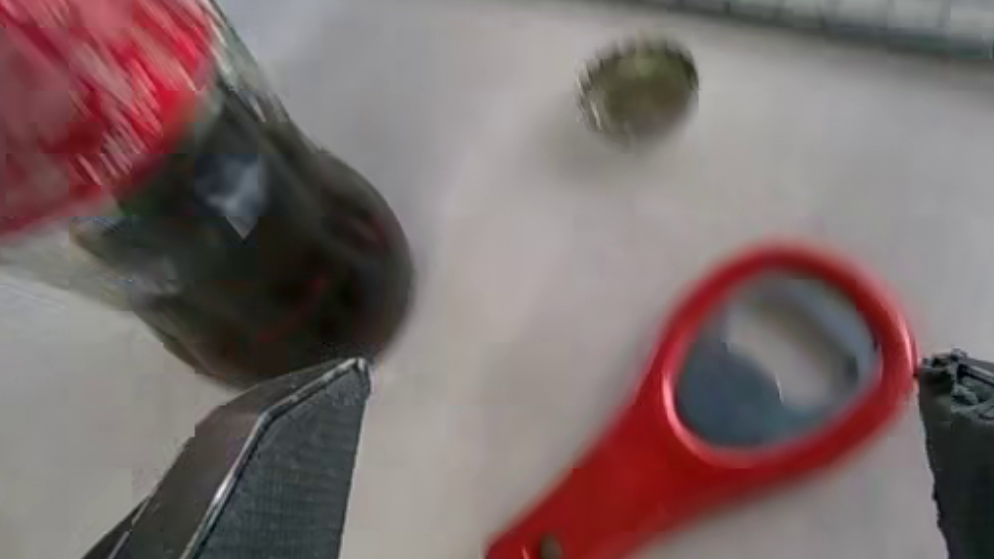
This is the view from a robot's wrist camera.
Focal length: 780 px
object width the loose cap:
2.9 centimeters
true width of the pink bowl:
not found
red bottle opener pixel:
column 709, row 420
